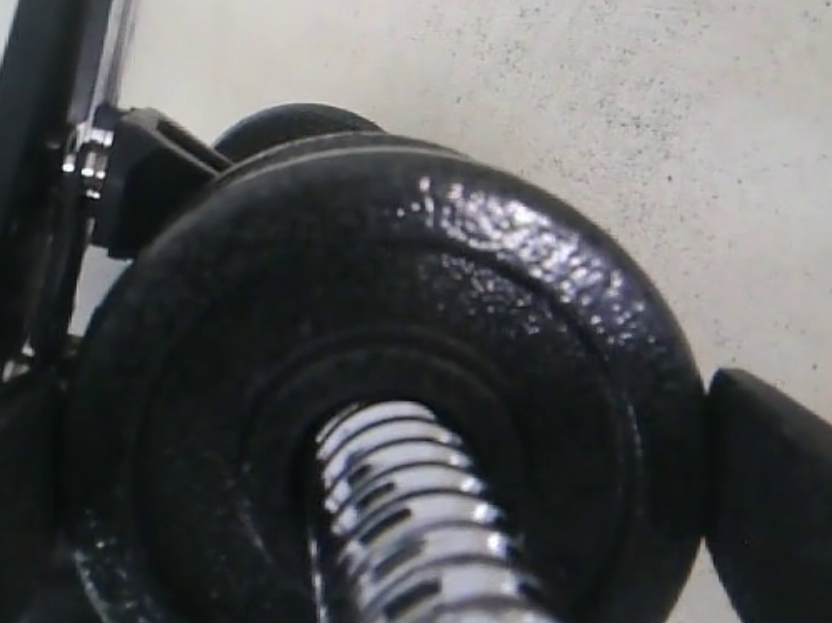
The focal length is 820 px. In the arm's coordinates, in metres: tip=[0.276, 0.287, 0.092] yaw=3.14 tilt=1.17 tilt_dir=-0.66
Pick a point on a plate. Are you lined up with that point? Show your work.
Plate: at (375, 342)
Going straight down, the gripper lands at: (386, 423)
Error right in the image ≈ 0.013 m
Error up in the image ≈ 0.011 m
Image right, in the arm's axes = (cos(yaw), sin(yaw)) = (cos(3.14), sin(3.14)) = (-1.000, 0.002)
Image up, in the arm's axes = (-sin(yaw), cos(yaw)) = (-0.002, -1.000)
Move = error right * image right + error up * image up = 0.013 * (-1.000, 0.002) + 0.011 * (-0.002, -1.000) = (-0.013, -0.011) m
Goal = tip + move = (0.276, 0.287) + (-0.013, -0.011) = (0.263, 0.276) m
Distance to move = sqrt((-0.013)^2 + (-0.011)^2) = 0.017 m
Lined up (within 0.02 m)? 0.017 < 0.02, so yes
